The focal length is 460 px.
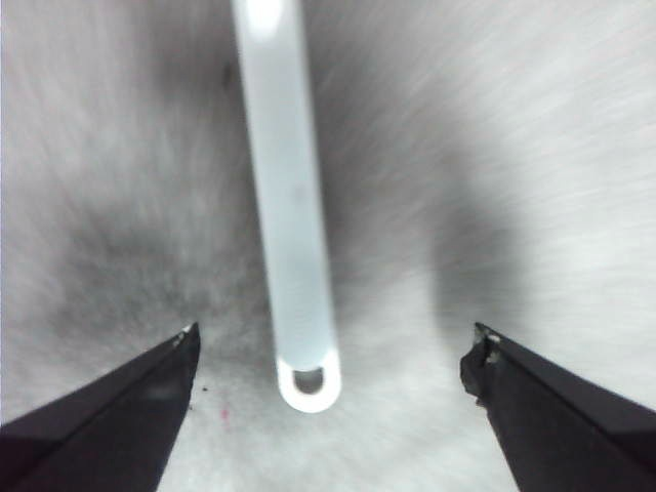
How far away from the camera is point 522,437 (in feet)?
0.347

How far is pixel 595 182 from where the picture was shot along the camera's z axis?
0.559 feet

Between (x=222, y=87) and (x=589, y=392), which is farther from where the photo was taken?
(x=222, y=87)

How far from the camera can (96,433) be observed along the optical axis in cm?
8.5

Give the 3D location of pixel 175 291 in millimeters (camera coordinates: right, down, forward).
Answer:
(-52, 15, 151)

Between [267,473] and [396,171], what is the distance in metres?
0.109

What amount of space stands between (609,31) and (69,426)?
0.208m

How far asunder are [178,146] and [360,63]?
0.068 m

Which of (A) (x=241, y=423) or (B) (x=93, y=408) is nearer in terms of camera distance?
(B) (x=93, y=408)

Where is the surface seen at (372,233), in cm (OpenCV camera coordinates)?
(1.3, -0.5, 15.9)

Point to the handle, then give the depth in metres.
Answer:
[286,204], 0.156 metres

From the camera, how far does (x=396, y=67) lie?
0.164m

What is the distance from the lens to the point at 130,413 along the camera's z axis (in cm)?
9.6

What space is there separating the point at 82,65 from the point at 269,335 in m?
0.107

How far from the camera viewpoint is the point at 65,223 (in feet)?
0.489

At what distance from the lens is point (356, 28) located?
16.3 centimetres

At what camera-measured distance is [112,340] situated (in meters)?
0.148
